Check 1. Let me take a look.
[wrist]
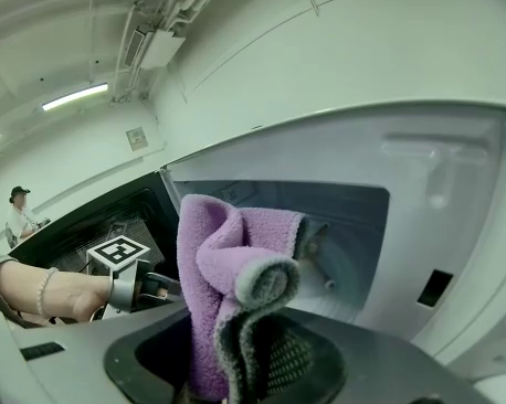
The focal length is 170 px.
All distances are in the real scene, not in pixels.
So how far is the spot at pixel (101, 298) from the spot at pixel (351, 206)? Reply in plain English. Best guess: 0.45 m.
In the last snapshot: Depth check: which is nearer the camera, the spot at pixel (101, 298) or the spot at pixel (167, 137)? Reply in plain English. The spot at pixel (101, 298) is in front.
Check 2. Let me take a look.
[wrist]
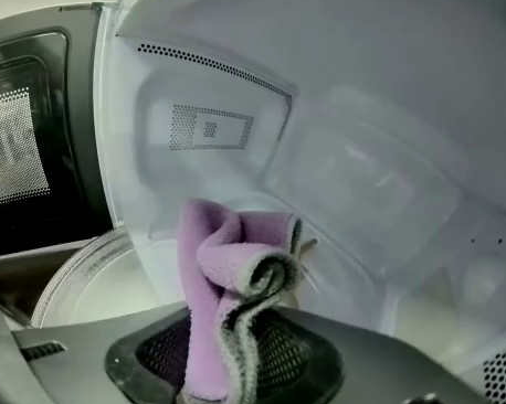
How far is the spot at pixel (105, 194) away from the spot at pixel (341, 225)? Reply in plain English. Best guess: 0.33 m.
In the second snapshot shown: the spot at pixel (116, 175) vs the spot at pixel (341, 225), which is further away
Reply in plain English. The farther one is the spot at pixel (341, 225).
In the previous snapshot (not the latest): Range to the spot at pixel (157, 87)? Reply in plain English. Its depth is about 3.19 m.
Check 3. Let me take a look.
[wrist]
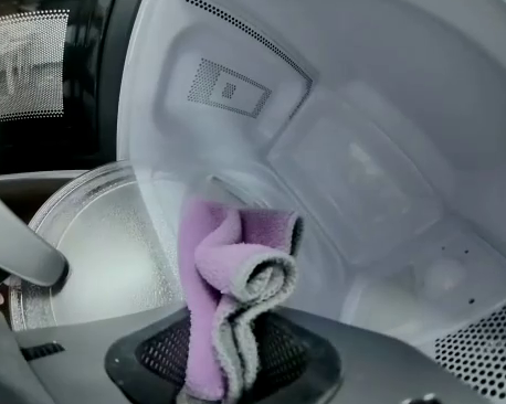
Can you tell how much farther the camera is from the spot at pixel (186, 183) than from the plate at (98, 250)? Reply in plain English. Depth difference is 0.09 m.
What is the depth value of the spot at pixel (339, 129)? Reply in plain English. Depth: 0.25 m.
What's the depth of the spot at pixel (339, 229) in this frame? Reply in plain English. Around 0.28 m.
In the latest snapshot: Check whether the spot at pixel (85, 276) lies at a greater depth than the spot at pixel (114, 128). Nope
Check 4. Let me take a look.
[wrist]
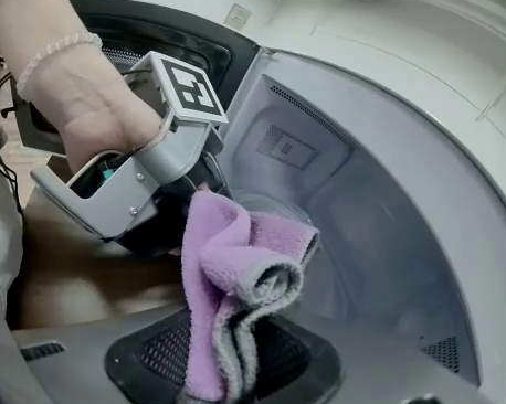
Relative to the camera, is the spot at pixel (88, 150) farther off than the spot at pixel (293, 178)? Nope
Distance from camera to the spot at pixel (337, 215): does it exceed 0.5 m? Nope
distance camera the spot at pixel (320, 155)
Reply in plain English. About 0.34 m from the camera.
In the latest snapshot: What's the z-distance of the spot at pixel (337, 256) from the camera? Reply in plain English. It's roughly 0.33 m from the lens.
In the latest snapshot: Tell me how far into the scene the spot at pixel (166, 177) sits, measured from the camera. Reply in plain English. Depth: 0.10 m.
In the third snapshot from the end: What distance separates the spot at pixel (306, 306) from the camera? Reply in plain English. 0.15 m, roughly.
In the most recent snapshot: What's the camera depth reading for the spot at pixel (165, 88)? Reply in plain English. It's about 0.09 m away.
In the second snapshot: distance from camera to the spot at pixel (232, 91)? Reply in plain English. Maybe 0.19 m.
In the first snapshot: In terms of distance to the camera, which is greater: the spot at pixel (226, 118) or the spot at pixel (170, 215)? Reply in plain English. the spot at pixel (226, 118)
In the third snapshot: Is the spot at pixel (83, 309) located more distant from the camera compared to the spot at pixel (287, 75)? Nope
